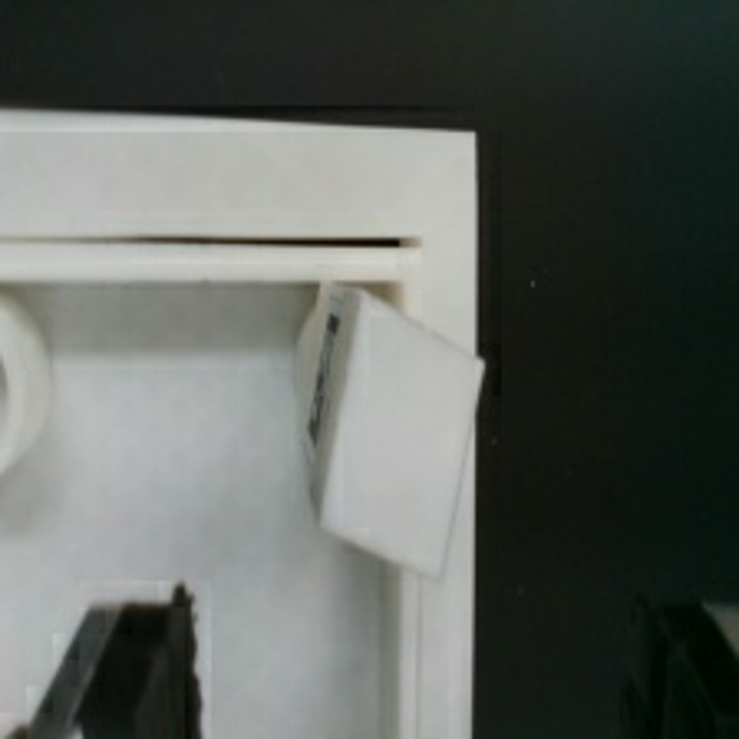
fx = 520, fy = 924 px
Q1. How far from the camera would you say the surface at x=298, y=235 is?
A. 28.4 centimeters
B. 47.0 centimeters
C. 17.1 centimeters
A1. C

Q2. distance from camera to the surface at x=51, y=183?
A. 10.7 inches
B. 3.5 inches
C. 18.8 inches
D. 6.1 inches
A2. D

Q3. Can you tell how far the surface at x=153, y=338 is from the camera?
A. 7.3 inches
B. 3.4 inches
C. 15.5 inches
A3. A

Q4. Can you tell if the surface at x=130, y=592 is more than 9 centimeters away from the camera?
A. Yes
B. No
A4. A

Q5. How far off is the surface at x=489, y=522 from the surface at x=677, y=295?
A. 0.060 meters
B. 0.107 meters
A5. B

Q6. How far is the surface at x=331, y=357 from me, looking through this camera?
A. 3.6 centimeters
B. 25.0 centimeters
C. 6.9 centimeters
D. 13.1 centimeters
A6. D

